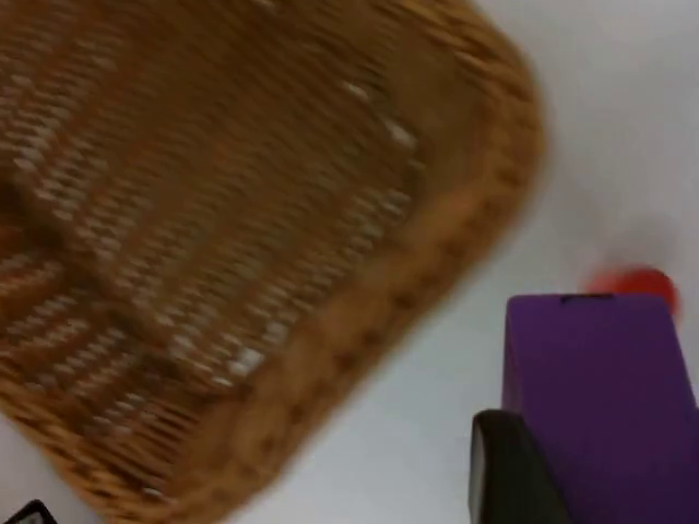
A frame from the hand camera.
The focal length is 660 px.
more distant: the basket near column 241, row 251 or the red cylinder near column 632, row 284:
the basket
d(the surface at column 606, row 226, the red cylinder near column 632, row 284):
7 centimeters
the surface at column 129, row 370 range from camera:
38 centimeters
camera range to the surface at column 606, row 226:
35 centimeters
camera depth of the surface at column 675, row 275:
34 centimeters
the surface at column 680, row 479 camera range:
11 centimeters
